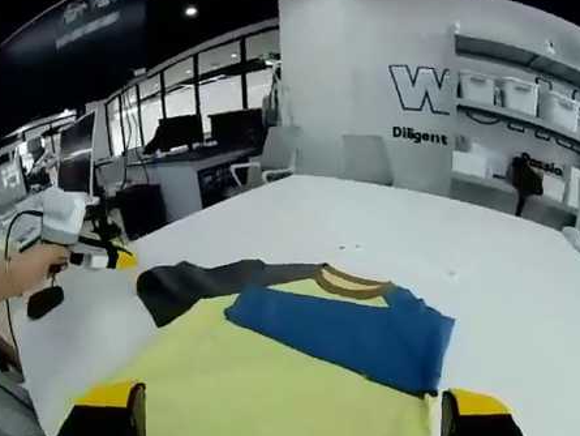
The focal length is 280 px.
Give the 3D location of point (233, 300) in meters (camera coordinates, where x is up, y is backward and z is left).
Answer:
(-0.123, -0.391, 0.084)

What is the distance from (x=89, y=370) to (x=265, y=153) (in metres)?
2.226

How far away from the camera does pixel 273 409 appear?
0.224 meters

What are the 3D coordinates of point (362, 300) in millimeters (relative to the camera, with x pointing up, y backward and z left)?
(-120, -383, -109)

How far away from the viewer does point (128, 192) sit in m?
2.301

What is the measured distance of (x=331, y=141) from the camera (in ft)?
8.545

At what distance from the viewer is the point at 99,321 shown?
0.347 meters

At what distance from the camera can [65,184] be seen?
619mm

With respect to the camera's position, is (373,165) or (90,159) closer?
(90,159)

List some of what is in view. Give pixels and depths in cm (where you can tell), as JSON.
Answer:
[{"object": "garment", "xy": [286, 396], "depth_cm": 23.9}, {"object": "white table", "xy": [532, 316]}]

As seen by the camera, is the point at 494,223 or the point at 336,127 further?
the point at 336,127

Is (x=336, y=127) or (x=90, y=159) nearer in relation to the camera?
(x=90, y=159)

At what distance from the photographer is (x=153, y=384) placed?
24.4 centimetres

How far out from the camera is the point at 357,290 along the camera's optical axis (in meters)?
0.406

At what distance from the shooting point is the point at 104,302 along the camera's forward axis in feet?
1.302

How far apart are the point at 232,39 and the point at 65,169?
3.559 metres

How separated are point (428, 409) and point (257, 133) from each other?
2.658m

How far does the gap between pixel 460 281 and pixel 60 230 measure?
25.67 inches
